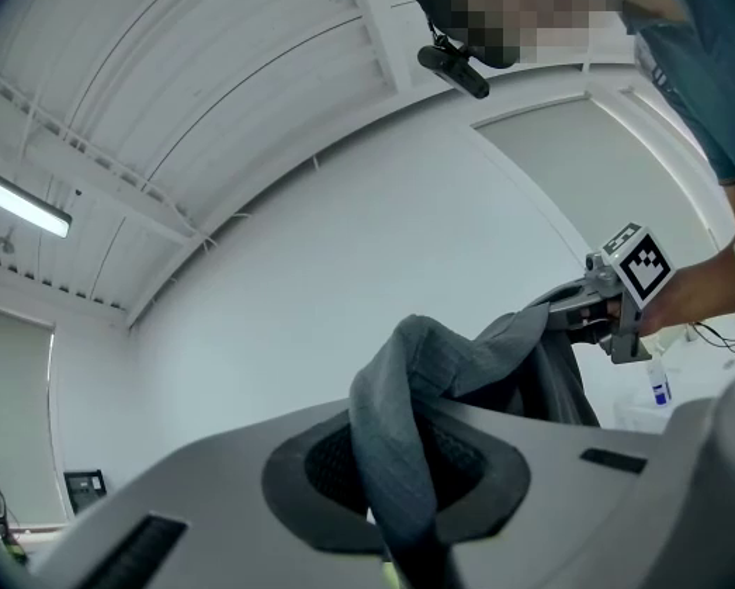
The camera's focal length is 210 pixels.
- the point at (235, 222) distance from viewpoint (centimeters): 135.7
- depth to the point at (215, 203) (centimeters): 123.2
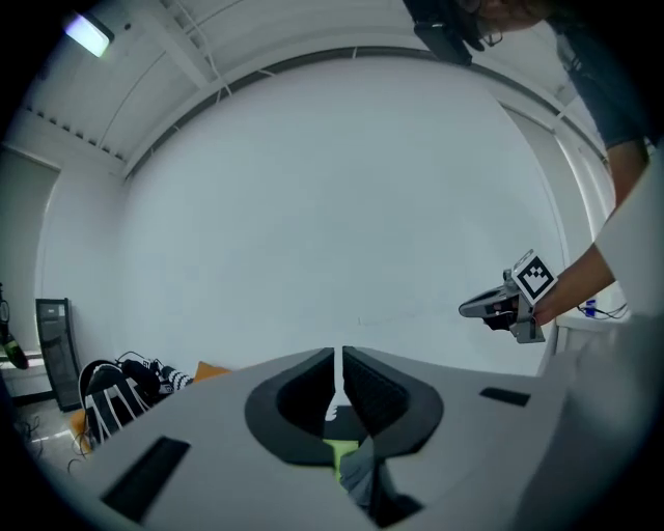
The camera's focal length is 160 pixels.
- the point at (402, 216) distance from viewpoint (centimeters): 46.6
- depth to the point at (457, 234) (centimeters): 42.7
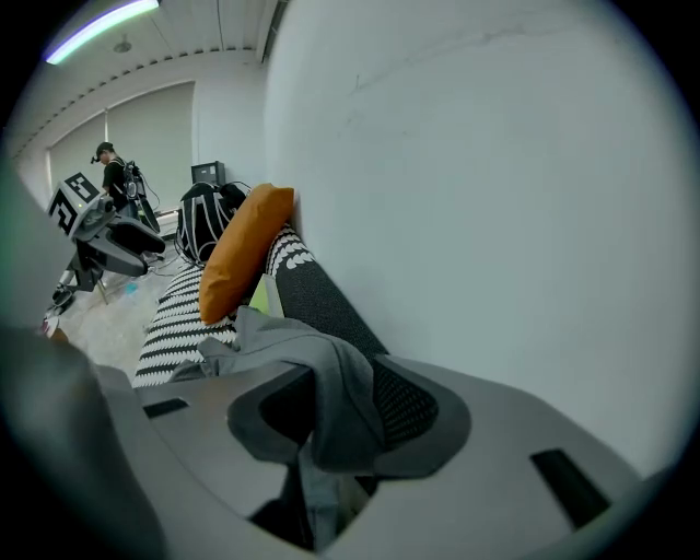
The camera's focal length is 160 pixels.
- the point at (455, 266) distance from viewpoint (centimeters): 10.6
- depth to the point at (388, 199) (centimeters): 14.8
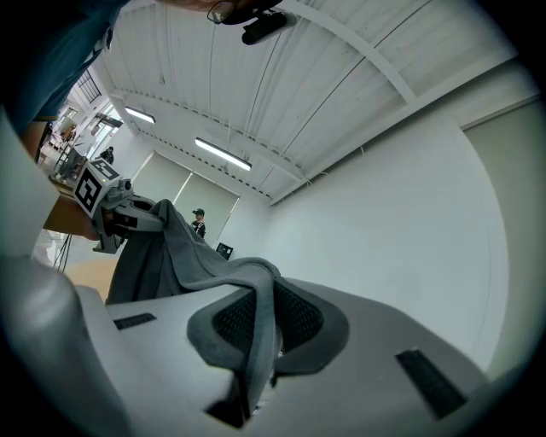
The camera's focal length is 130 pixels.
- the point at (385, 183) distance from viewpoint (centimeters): 74.3
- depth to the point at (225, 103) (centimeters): 131.2
